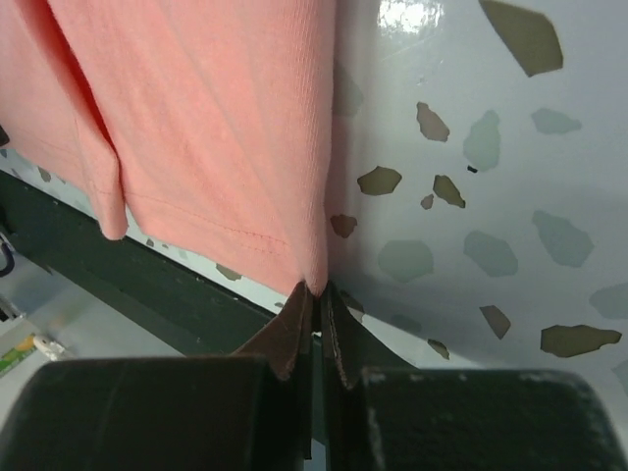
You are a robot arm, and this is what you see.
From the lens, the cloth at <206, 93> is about 5 in away.
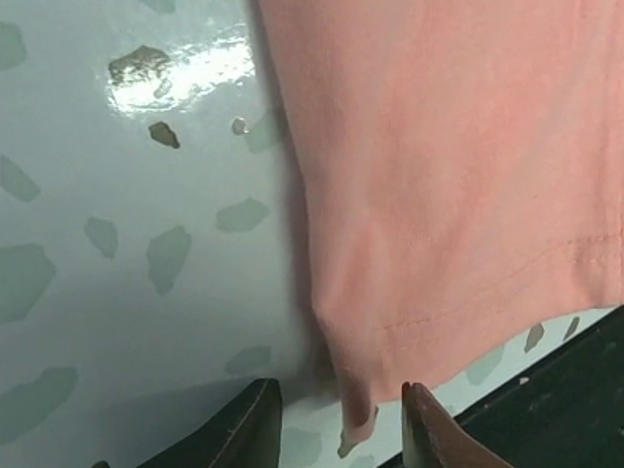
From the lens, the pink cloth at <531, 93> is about 6 in away.
